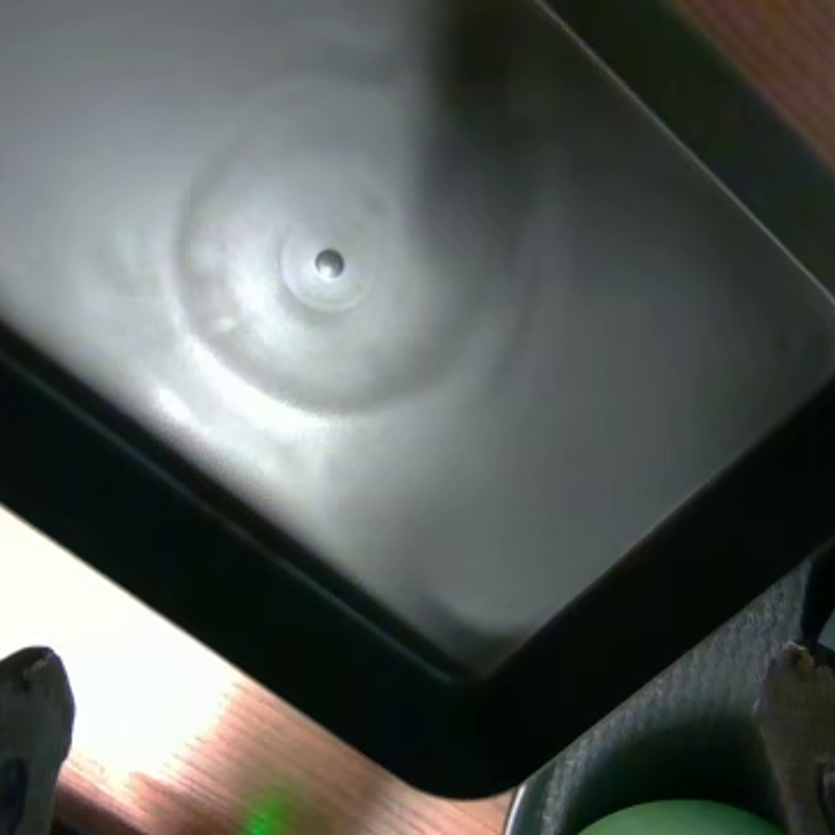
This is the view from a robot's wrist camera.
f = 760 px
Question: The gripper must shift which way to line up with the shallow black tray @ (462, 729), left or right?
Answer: right

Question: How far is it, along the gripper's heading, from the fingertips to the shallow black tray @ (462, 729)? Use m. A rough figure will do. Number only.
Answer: 0.10

